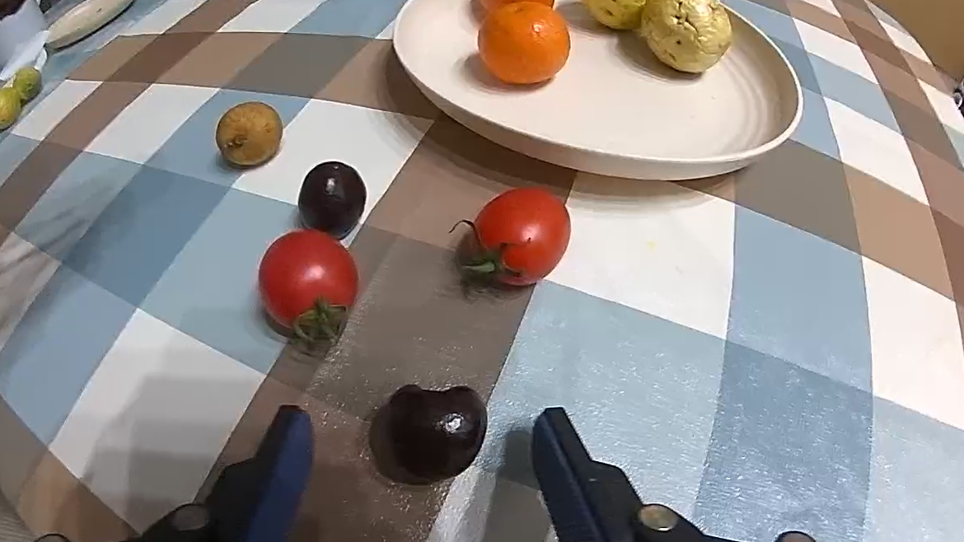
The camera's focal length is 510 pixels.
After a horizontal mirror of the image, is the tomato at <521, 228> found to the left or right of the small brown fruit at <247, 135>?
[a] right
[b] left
b
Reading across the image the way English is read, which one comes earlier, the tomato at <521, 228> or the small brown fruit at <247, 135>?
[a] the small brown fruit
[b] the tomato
a
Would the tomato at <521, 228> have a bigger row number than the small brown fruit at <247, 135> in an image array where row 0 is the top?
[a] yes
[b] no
a
